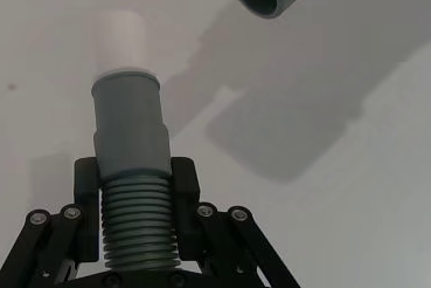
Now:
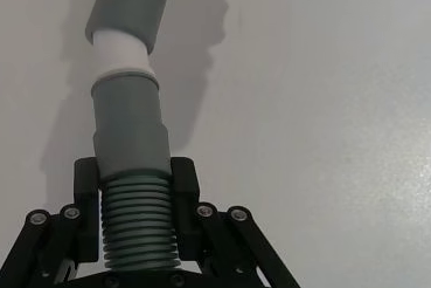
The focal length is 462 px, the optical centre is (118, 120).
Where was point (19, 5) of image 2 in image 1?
[180, 9]
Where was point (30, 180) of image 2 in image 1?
hidden
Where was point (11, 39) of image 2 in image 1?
[165, 40]
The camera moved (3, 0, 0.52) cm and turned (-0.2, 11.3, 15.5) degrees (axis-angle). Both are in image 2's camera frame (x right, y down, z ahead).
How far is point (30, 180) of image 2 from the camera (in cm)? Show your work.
Same point in image 1: hidden, so can't triangulate
Depth ~ 28.3 cm
